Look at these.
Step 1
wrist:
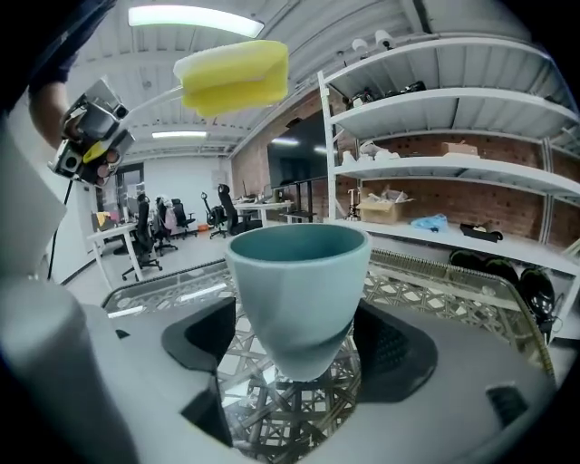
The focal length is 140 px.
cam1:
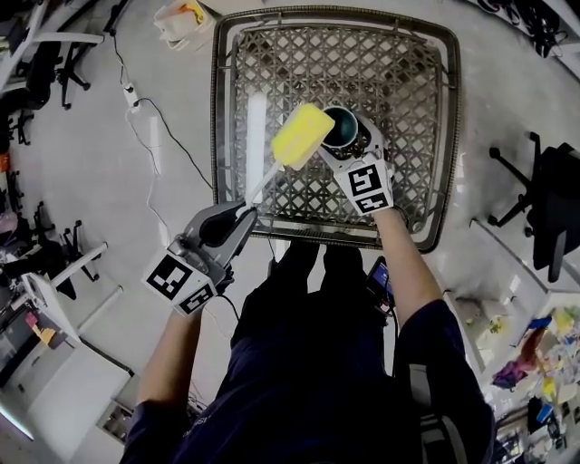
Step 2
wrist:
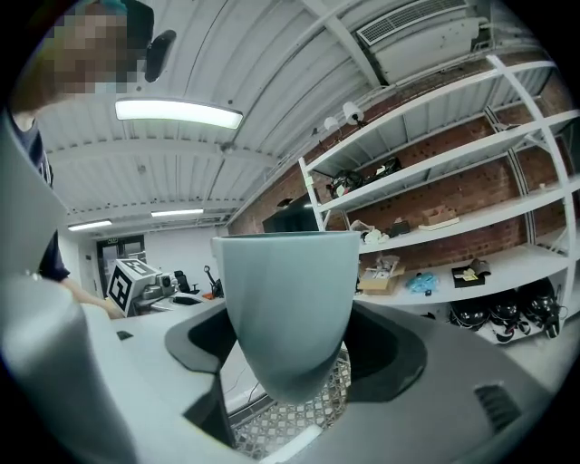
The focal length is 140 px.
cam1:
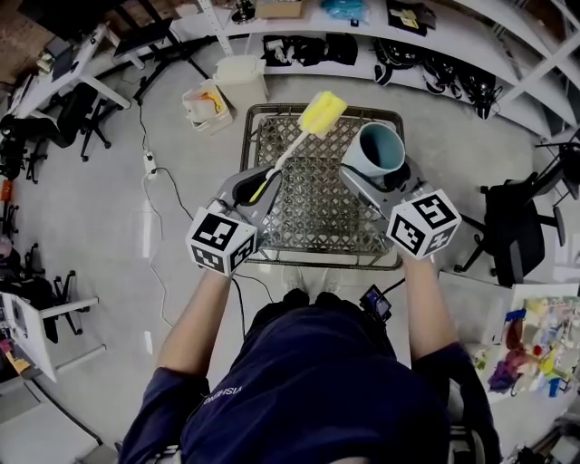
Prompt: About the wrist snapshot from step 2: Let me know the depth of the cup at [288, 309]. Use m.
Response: 0.06 m

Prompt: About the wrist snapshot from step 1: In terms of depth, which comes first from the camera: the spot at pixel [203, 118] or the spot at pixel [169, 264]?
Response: the spot at pixel [169, 264]

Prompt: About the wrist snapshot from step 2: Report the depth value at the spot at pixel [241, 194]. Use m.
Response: 3.44 m

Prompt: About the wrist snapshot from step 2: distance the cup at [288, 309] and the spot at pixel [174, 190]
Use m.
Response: 3.35 m

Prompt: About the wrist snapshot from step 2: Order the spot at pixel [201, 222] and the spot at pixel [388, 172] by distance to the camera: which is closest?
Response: the spot at pixel [388, 172]

